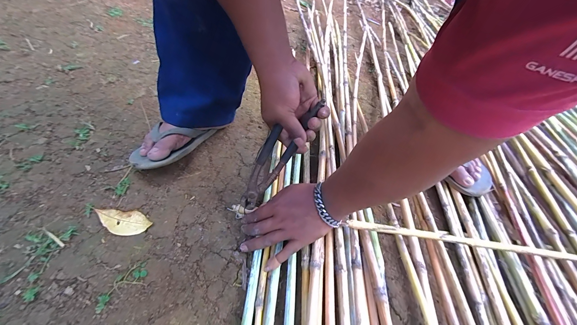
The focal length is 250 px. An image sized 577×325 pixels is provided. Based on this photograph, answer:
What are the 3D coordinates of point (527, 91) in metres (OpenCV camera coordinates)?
(0.144, -0.043, 0.149)

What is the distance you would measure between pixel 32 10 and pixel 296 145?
4.270 feet

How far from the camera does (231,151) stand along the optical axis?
0.579 m

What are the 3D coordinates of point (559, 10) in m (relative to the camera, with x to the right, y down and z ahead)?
(0.132, -0.074, 0.120)

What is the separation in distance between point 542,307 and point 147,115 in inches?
33.88

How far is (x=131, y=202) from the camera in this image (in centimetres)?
45.6

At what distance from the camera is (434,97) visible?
183 millimetres

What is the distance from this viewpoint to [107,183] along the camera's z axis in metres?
0.481

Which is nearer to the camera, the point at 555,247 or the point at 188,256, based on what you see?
the point at 188,256

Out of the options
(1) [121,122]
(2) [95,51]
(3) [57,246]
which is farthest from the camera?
(2) [95,51]

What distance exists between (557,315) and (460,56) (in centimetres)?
49.1

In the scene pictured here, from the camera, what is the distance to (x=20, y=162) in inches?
19.14

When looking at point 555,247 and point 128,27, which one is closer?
point 555,247

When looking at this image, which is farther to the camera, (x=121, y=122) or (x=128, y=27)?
(x=128, y=27)

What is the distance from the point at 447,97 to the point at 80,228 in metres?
0.546

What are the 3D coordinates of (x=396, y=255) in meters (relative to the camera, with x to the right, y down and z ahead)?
(0.200, 0.173, 0.458)

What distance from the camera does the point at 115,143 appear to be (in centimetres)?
54.7

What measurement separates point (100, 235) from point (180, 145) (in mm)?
205

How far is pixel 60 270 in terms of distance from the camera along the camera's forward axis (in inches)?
14.80

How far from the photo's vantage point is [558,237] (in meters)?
0.473

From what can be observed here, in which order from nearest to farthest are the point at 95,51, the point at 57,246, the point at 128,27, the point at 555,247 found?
1. the point at 57,246
2. the point at 555,247
3. the point at 95,51
4. the point at 128,27

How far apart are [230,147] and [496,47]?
514 mm

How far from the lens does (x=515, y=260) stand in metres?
0.442
